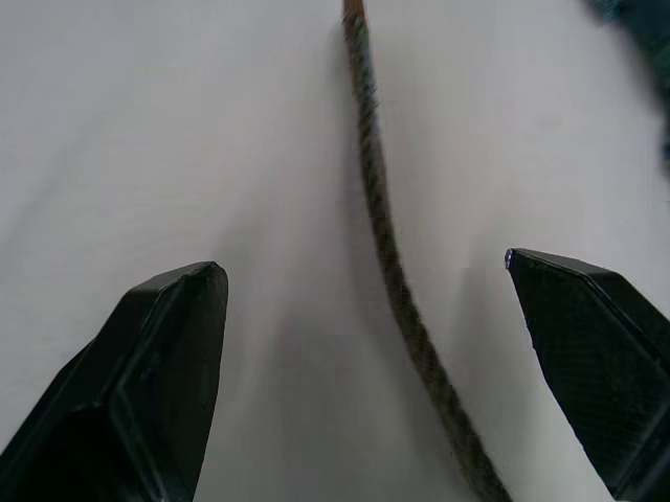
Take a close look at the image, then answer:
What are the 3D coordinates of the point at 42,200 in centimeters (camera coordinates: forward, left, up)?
(14.1, 10.2, 1.6)

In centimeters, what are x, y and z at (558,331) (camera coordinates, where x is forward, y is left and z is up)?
(8.0, -4.4, -1.6)

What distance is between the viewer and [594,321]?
68mm

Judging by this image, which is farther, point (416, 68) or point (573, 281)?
point (416, 68)

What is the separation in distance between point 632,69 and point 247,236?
6.13 inches

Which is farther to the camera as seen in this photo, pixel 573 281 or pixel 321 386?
pixel 321 386

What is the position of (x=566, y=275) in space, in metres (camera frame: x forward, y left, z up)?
(0.075, -0.043, -0.005)

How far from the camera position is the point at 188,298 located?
0.239ft

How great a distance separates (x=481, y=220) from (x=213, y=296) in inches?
3.29

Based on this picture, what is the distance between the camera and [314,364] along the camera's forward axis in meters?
0.114

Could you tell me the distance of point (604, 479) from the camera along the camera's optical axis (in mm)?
68

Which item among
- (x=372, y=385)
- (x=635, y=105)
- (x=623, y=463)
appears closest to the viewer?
(x=623, y=463)

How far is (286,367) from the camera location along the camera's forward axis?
0.114m

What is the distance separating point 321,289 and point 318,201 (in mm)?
30

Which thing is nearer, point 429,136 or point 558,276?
point 558,276

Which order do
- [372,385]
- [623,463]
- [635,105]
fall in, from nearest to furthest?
[623,463] → [372,385] → [635,105]

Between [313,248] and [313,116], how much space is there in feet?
0.163

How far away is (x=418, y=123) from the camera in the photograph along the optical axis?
13.8cm

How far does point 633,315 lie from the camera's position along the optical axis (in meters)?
0.063

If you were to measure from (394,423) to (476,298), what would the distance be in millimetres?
40

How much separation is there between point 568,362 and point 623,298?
0.057 feet

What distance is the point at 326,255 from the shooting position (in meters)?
0.129

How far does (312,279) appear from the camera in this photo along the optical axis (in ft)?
0.413
